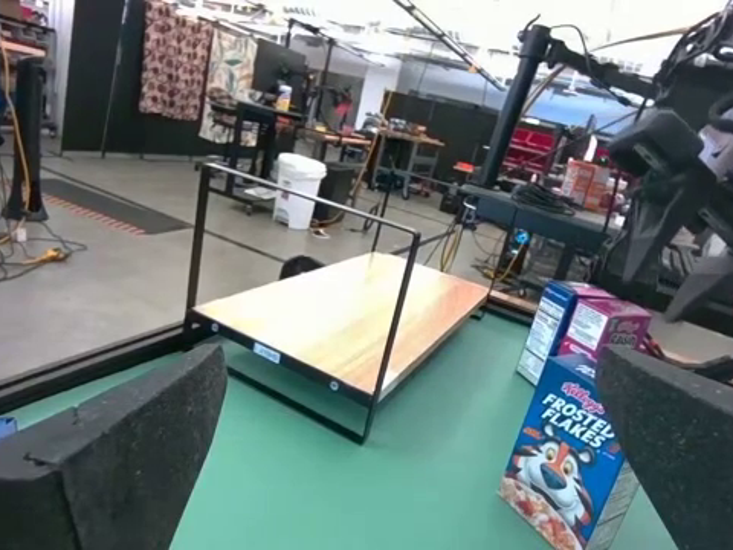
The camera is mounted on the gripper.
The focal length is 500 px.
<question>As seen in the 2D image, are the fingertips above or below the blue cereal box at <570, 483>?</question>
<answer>above</answer>
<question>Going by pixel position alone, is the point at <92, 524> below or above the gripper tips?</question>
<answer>below</answer>
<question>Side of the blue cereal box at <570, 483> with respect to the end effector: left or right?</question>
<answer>right</answer>
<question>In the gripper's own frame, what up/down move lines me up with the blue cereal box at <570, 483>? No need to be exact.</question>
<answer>17 centimetres down</answer>
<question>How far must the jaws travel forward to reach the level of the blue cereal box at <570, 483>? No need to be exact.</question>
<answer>15 centimetres</answer>
